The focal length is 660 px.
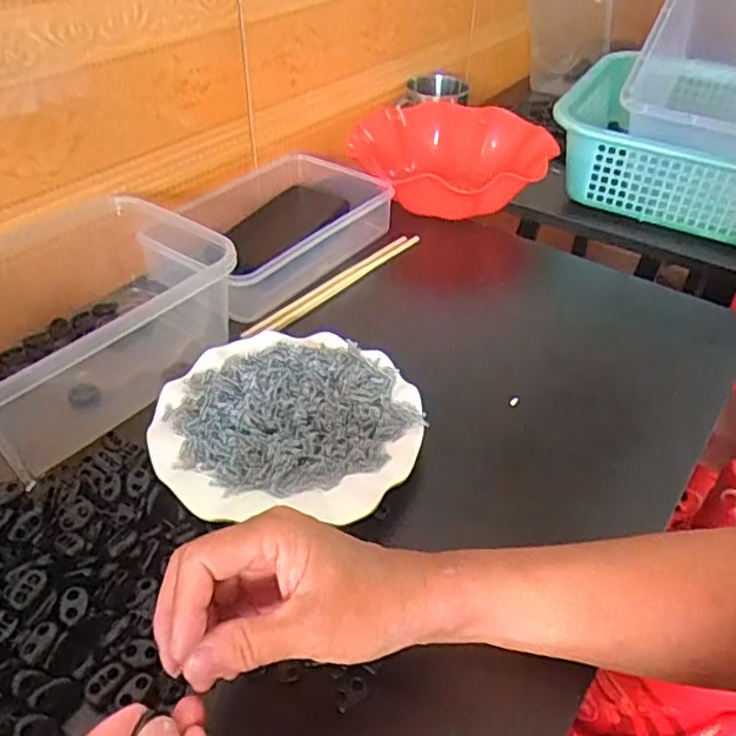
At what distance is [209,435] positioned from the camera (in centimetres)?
45.7

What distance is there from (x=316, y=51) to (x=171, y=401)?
47.4cm

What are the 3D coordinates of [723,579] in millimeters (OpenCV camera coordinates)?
(176, 104, 327)

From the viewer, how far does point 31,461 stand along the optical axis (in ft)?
1.563

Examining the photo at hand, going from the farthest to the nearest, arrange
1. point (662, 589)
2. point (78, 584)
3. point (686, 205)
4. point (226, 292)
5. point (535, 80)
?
1. point (535, 80)
2. point (686, 205)
3. point (226, 292)
4. point (78, 584)
5. point (662, 589)

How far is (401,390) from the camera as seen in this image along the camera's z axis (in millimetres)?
484

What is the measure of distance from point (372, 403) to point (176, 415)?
13.8 cm

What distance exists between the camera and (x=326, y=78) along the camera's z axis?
2.580ft

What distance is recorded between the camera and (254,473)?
44.2 cm

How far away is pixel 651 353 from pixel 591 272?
139mm

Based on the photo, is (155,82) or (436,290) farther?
(436,290)

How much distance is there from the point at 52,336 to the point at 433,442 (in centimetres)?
32.7

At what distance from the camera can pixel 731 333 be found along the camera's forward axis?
57.3cm

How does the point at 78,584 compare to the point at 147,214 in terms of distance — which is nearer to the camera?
the point at 78,584

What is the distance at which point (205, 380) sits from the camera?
1.616ft

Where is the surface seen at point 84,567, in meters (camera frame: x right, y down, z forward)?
(-0.160, 0.112, 0.373)

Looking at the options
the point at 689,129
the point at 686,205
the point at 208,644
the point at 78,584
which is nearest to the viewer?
the point at 208,644

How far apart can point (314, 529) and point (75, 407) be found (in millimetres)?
280

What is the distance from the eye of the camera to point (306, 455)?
0.451 meters

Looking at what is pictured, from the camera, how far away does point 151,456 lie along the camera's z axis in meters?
0.438

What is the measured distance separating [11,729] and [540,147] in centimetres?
72.6

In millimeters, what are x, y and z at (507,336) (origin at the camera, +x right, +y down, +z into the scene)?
(149, -33, 708)

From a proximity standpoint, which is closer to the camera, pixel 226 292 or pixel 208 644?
pixel 208 644
